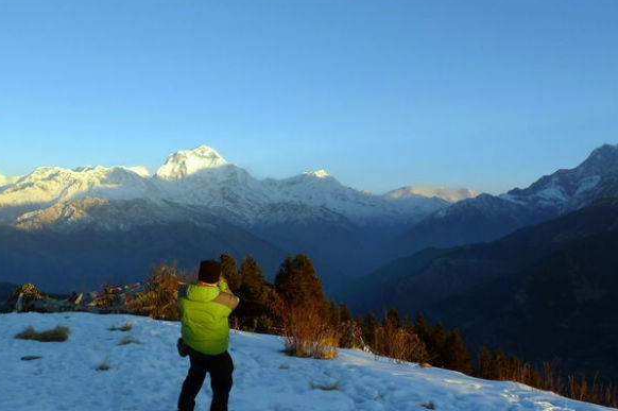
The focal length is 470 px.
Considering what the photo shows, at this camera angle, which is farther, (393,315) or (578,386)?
(393,315)

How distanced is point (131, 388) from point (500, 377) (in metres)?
11.3

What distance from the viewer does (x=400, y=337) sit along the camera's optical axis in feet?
45.3

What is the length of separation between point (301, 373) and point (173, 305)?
11289 millimetres

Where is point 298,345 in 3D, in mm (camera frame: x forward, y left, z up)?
(11568, 247, -3509)

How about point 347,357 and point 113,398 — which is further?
point 347,357

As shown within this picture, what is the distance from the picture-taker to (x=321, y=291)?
38.2 meters

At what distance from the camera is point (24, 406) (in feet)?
23.0

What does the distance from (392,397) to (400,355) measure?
5.12 meters

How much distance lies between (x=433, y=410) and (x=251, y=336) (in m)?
8.32

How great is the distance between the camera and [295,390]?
8.59 meters

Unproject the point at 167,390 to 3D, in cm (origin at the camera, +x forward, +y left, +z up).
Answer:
(845, 255, -335)

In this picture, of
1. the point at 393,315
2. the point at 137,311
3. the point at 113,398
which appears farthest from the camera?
the point at 393,315

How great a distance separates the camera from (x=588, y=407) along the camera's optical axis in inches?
323

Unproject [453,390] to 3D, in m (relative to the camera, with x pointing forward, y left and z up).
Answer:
(8.68, -2.72, -3.49)

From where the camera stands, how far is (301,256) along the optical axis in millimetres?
38841

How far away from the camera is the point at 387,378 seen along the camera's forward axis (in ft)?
30.5

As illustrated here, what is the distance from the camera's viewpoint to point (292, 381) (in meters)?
9.14

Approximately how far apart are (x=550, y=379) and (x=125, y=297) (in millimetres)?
17876

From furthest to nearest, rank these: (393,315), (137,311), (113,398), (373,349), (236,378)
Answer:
(393,315) → (137,311) → (373,349) → (236,378) → (113,398)

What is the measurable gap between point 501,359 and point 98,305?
37.4 metres

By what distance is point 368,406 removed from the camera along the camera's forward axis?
7.73m
